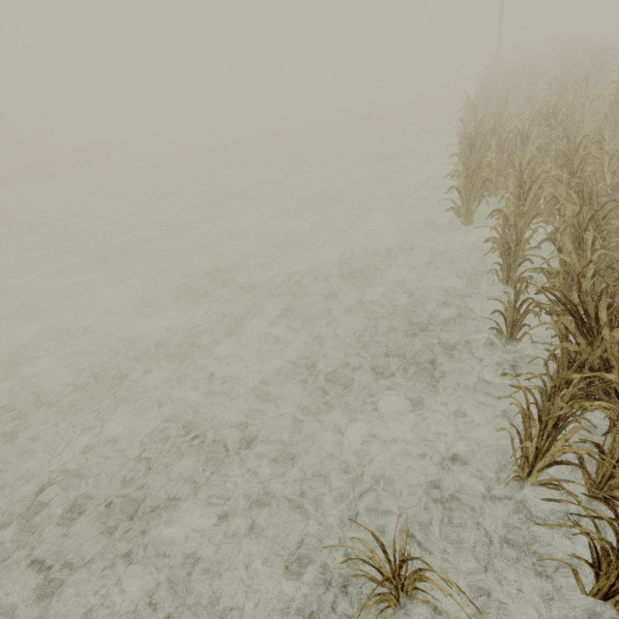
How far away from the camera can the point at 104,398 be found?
5488 mm

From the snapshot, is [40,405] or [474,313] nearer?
[474,313]

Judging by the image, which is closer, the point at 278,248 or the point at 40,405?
the point at 40,405

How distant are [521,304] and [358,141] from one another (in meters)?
18.5

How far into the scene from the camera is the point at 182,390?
5254mm

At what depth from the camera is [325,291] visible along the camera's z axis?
264 inches

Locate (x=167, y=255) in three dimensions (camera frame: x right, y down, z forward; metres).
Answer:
(-4.81, -1.82, 10.52)

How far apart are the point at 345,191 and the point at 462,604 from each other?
1177 cm

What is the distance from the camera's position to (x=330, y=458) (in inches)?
148

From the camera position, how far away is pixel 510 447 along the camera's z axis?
134 inches

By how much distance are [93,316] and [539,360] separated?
960 centimetres

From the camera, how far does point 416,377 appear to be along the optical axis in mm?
4418

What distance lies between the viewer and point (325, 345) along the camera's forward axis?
17.6 ft

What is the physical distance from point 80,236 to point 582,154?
18.5m

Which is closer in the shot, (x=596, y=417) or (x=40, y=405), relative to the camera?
(x=596, y=417)

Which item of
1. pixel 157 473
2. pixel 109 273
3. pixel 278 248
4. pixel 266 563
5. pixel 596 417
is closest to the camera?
pixel 266 563

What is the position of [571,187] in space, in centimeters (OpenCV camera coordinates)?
(441, -206, 522)

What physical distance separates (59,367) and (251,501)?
221 inches

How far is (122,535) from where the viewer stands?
141 inches

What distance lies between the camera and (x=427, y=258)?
6852mm

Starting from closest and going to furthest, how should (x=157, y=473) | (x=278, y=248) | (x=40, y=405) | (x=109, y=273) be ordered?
(x=157, y=473), (x=40, y=405), (x=278, y=248), (x=109, y=273)

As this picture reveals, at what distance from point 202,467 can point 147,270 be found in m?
7.69
